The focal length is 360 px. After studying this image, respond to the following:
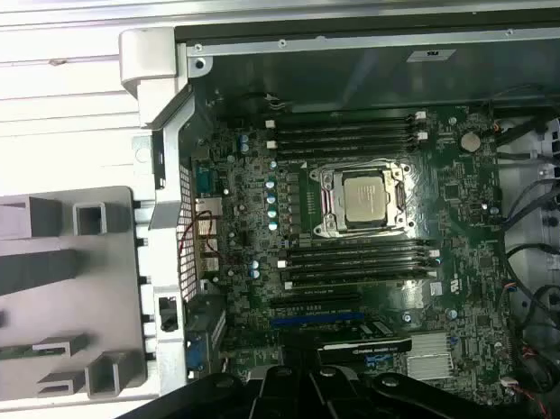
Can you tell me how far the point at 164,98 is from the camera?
0.692 ft

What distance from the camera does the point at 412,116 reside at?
355 millimetres

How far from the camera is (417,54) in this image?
0.24 meters

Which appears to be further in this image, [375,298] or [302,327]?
[375,298]

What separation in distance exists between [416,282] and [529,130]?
20.3 cm

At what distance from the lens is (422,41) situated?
0.714 feet

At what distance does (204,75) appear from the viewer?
0.700 ft

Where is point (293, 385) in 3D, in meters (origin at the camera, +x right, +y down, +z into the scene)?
(0.004, 0.051, 0.103)

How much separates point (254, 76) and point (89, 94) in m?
0.22

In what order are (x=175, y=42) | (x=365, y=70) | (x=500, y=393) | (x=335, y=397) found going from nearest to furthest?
(x=335, y=397)
(x=175, y=42)
(x=365, y=70)
(x=500, y=393)

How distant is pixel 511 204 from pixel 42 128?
1.636ft

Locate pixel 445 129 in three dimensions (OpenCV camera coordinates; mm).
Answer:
(170, -82, 367)

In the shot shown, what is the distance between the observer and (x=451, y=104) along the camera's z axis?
371mm

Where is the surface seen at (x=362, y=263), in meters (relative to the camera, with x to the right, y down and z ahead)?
(0.082, 0.054, 0.356)

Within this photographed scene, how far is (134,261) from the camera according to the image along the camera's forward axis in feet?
1.20

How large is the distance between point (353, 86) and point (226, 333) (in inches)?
9.91

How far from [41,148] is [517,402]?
557 mm

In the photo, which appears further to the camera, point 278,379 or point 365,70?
point 365,70

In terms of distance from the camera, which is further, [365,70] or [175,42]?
[365,70]

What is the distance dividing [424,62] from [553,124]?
0.693ft

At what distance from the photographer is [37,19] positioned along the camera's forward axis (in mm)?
377

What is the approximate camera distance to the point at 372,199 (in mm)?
353

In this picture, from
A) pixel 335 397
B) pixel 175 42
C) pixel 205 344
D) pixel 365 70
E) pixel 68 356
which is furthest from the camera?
pixel 68 356
